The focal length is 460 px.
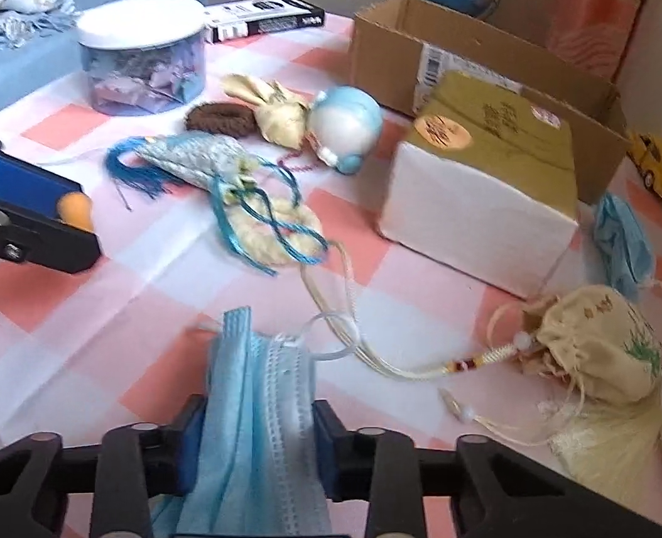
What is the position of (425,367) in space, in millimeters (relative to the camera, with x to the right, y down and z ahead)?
(42, 42, 201)

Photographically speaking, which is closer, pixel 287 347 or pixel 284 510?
pixel 284 510

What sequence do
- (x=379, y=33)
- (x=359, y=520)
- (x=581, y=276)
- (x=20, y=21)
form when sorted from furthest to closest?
(x=20, y=21) > (x=379, y=33) > (x=581, y=276) > (x=359, y=520)

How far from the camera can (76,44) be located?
0.66 meters

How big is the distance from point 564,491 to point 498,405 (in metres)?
0.13

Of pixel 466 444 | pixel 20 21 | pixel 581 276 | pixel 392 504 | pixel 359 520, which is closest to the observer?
pixel 392 504

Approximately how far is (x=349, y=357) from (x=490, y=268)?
0.09 m

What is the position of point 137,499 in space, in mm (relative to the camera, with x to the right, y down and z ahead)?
(-29, 36, 61)

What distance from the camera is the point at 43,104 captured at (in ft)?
1.04

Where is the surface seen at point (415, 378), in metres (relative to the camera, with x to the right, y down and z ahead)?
(0.037, 0.046, 0.194)

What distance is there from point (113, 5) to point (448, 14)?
0.30 metres

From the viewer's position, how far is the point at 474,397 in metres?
0.19

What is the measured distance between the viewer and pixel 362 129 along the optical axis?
0.890 feet

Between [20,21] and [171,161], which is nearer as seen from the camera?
[171,161]

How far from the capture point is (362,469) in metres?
0.10

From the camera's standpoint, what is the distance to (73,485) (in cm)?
7.4

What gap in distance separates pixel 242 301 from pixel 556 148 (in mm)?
195

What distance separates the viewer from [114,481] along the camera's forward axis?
65 millimetres

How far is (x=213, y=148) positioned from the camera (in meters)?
0.24

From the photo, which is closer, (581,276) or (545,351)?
(545,351)

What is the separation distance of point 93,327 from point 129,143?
0.481ft

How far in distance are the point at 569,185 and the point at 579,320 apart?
68 mm

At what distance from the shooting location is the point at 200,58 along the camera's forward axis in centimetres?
32.2
